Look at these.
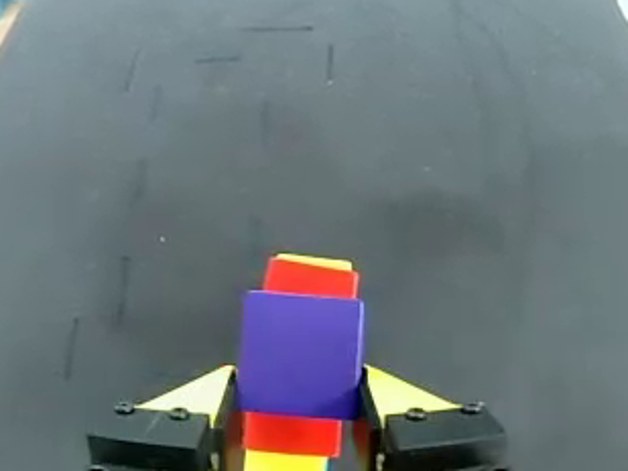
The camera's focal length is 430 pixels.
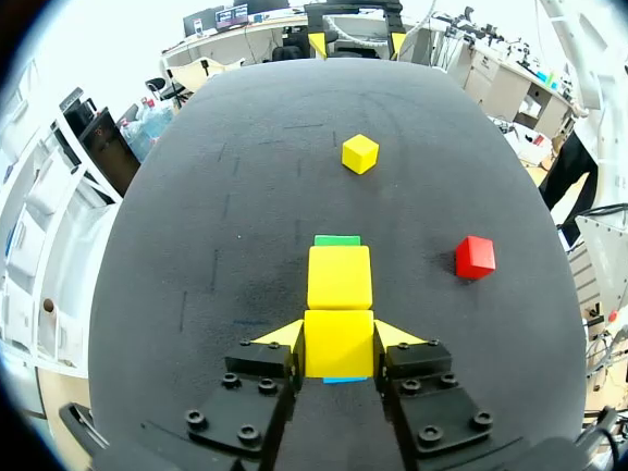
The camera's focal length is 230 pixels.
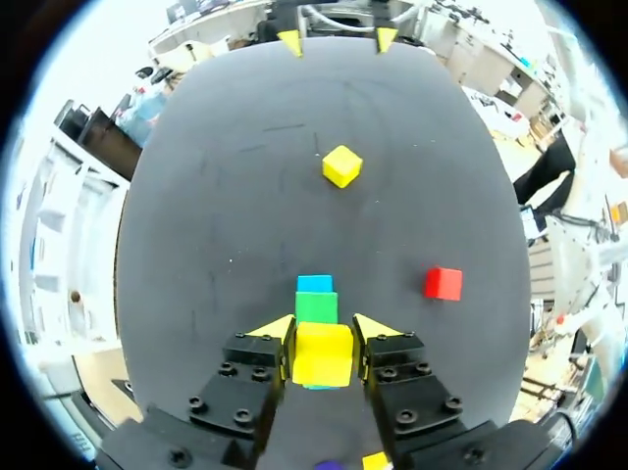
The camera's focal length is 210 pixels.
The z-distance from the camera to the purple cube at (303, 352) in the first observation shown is 4 in.
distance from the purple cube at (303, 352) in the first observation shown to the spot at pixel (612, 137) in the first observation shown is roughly 14 in
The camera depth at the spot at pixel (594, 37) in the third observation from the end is 13 in.
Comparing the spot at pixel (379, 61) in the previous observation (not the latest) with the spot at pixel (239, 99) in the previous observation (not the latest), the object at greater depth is the spot at pixel (379, 61) in the previous observation (not the latest).
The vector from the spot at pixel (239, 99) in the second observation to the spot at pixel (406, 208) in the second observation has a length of 15 in.
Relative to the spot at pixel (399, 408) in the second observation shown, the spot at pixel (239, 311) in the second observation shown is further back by 5 in.
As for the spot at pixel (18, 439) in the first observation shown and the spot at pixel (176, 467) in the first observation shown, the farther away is the spot at pixel (18, 439) in the first observation shown.
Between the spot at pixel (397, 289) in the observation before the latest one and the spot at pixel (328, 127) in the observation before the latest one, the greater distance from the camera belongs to the spot at pixel (328, 127) in the observation before the latest one.
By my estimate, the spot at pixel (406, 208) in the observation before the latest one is 9 in from the camera.
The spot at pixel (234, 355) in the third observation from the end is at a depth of 10 in.
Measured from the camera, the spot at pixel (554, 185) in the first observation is 11 in away.
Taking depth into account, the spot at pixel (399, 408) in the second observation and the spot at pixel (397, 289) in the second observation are 6 in apart.
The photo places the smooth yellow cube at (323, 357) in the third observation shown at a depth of 4 in.
